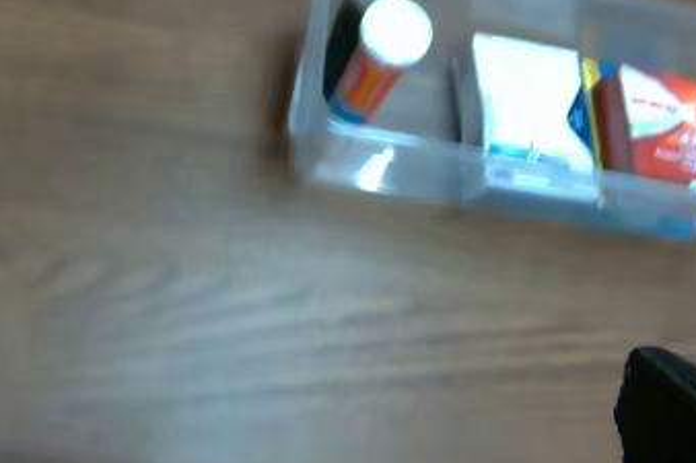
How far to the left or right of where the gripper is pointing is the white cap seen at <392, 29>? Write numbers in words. Four centimetres to the right
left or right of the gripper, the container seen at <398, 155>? Right
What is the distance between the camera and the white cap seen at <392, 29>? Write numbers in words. Thirty-two centimetres
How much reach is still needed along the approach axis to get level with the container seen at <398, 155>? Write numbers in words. Twenty-five centimetres
